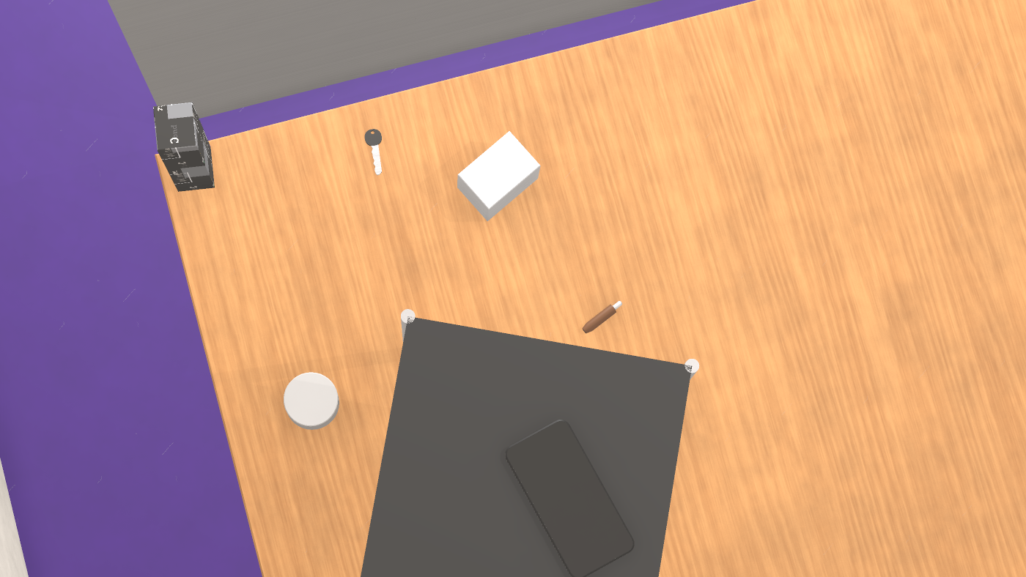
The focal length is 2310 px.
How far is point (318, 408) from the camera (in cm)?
245.4
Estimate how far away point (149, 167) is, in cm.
315.3
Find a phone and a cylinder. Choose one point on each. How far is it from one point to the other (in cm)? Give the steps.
Phone: pixel (569, 499), depth ~ 222.6 cm
Cylinder: pixel (311, 400), depth ~ 245.6 cm
Offset in the image plane ~ 28.2 cm
Depth offset = 245.6 - 222.6 = 23.0 cm
Total distance = sqrt(offset in the image plane**2 + depth offset**2) = sqrt(28.2**2 + 23.0**2) = 36.4 cm
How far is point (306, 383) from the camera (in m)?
2.459
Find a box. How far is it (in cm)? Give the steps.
Pixel: (498, 176)
Edges: (469, 201), (527, 151)
Size in the image = sqrt((527 - 469)**2 + (201 - 151)**2) = 77 px
Real size ~ 8.3 cm
Depth = focal length * real size / size in the image = 2310 * 8.3 / 77 = 249.0 cm
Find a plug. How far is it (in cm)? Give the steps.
Pixel: (601, 317)
Edges: (584, 330), (620, 302)
Size in the image = sqrt((620 - 584)**2 + (330 - 302)**2) = 46 px
Real size ~ 5.1 cm
Depth = focal length * real size / size in the image = 2310 * 5.1 / 46 = 256.1 cm
